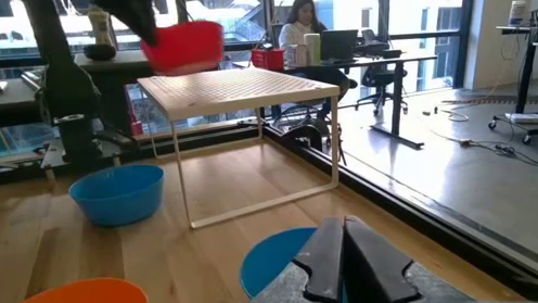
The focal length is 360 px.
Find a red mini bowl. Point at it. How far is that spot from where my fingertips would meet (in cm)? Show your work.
Where the fingertips would meet: at (346, 233), depth ~ 10.9 cm
Red mini bowl: at (186, 53), depth ~ 46.2 cm
Ahead = object depth - fingertip depth = 46.2 - 10.9 = 35.3 cm
Right of the fingertips ~ -17.3 cm
Down from the fingertips ~ -17.3 cm
Straight-line distance = sqrt(ahead**2 + right**2 + down**2) = sqrt(35.3**2 + (-17.3)**2 + (-17.3)**2) = 42.9 cm
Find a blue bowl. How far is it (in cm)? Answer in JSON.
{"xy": [123, 198], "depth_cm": 43.8}
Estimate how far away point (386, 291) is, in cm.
6.5
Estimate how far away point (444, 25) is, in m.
4.445
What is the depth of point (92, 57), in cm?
111.5
